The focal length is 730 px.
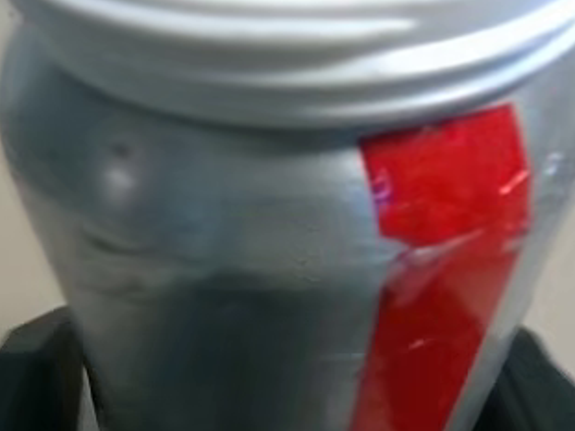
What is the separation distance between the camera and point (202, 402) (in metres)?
0.070

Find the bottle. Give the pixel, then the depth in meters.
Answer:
(257, 315), 0.062 meters

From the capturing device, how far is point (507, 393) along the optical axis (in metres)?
0.087

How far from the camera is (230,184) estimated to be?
0.189 feet

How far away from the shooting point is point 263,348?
0.064 m

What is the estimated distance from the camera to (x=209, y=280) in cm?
6.0

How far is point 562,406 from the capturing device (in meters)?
0.085
